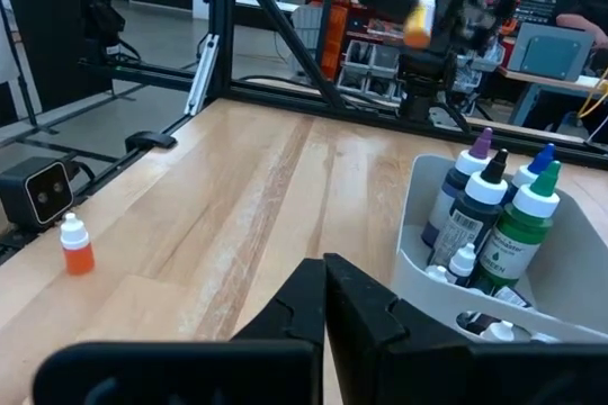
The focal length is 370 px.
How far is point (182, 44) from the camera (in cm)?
362.9
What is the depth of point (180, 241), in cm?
32.4
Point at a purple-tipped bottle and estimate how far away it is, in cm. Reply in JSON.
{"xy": [472, 161], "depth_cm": 31.1}
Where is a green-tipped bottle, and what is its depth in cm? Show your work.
Location: (525, 224)
Edges: (492, 281), (558, 162)
Size in pixels = √((558 - 492)² + (281 - 162)²) = 136 px
Actual size ≈ 10.3 cm
Depth = focal length · actual size / size in pixels = 370 · 10.3 / 136 = 28.0 cm
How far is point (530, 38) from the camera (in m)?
1.874
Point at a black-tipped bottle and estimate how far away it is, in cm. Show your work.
Location: (474, 213)
Edges: (455, 253), (504, 149)
Size in pixels = √((504 - 455)² + (253 - 149)²) = 115 px
Actual size ≈ 8.9 cm
Depth = focal length · actual size / size in pixels = 370 · 8.9 / 115 = 28.6 cm
